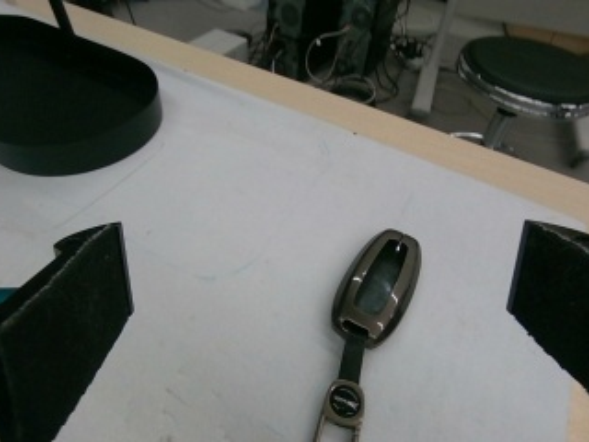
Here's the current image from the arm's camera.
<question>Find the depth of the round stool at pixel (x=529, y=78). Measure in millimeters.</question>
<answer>882 millimeters</answer>
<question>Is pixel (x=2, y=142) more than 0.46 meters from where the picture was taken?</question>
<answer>no</answer>
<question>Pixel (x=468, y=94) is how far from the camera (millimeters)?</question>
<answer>1725 millimeters</answer>
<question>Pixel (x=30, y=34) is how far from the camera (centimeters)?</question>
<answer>42.7 centimeters</answer>
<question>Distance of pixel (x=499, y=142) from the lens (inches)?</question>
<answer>43.9 inches</answer>
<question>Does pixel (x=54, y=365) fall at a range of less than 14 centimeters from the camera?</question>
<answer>yes</answer>
